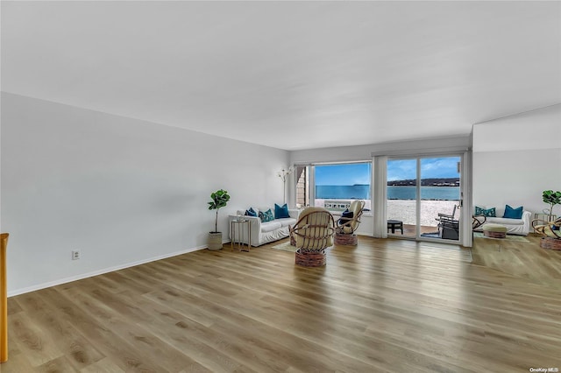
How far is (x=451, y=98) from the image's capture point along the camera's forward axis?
327 cm

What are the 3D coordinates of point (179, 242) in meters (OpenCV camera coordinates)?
(-2.02, 1.11, 5.14)

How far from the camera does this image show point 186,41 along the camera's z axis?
6.57ft

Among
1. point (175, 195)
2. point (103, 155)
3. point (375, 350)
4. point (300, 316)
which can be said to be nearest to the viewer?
point (375, 350)

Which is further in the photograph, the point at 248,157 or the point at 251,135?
the point at 248,157

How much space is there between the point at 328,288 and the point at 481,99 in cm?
313

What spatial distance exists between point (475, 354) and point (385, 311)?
0.84 metres

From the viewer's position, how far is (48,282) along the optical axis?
3498 millimetres

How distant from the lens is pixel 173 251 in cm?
503

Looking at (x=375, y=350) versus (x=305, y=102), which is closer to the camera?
(x=375, y=350)

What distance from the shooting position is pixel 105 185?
13.3ft

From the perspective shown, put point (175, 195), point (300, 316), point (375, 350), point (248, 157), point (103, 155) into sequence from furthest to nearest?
point (248, 157) → point (175, 195) → point (103, 155) → point (300, 316) → point (375, 350)

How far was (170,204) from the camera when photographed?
5000 mm

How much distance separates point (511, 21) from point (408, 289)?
9.72ft

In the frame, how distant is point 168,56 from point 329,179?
21.5 feet

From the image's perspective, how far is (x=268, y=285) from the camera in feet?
11.6

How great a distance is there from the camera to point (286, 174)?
826 cm

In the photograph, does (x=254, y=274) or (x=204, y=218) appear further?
(x=204, y=218)

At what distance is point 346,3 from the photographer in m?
1.56

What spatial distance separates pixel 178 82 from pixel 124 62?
563 mm

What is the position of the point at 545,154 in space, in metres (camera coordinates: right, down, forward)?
(3.58, -0.43, 3.48)

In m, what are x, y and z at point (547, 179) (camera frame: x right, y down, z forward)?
(3.58, -0.09, 3.46)

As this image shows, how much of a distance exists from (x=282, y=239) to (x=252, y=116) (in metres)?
3.49
